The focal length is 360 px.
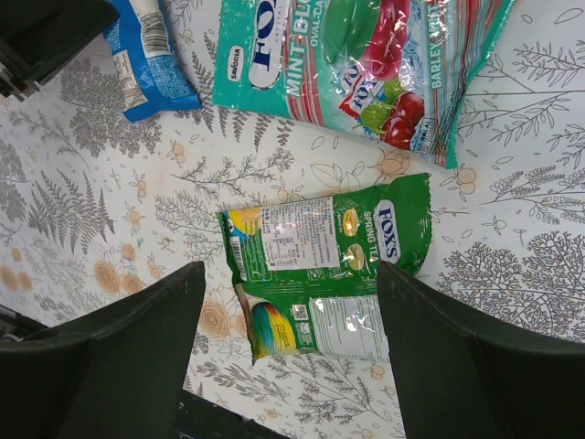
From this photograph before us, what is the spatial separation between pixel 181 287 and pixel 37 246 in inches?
17.08

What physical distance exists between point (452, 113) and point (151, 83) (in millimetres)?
215

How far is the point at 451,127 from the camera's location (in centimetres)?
20.5

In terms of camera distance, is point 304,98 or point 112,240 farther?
point 112,240

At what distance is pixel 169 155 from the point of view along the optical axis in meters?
0.316

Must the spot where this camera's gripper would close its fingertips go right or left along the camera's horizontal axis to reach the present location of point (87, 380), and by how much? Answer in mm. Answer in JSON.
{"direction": "left", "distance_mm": 37}

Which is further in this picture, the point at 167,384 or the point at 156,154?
the point at 156,154

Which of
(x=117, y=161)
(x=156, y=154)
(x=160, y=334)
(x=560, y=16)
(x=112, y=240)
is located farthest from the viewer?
(x=112, y=240)

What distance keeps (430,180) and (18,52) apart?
0.284 meters

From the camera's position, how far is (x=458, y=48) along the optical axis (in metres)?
0.185

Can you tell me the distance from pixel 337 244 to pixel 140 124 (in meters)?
0.210

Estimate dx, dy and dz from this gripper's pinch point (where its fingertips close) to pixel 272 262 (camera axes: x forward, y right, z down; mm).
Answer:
(123, -14, 10)

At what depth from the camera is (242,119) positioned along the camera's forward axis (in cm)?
27.5

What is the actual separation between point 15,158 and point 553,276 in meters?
0.533

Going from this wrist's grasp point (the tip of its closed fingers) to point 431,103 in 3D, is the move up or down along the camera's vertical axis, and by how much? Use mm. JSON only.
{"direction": "up", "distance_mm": 86}

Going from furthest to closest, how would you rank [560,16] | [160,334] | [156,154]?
[156,154]
[560,16]
[160,334]

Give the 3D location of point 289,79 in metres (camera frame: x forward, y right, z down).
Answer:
(0.230, -0.002, -0.093)

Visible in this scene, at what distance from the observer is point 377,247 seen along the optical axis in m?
0.237

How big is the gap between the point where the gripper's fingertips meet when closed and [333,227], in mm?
103

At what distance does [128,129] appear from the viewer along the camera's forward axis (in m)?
0.328

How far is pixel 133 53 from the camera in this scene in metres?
0.269

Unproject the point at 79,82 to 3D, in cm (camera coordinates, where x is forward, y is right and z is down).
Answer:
(33.8, -20.3, -13.4)

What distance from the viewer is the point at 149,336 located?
0.306 feet

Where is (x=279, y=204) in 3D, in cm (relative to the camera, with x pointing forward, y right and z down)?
(28.3, -1.1, -1.5)

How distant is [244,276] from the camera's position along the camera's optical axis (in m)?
0.289

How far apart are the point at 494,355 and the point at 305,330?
0.215 meters
